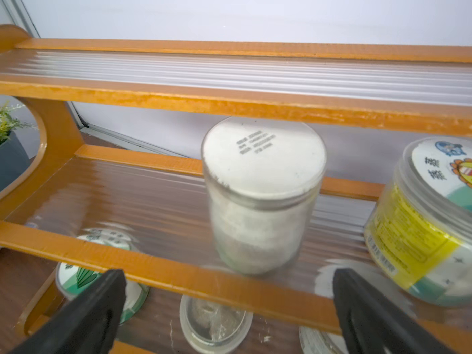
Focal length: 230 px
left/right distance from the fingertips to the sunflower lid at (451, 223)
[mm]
134 right
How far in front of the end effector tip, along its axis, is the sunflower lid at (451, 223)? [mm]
37
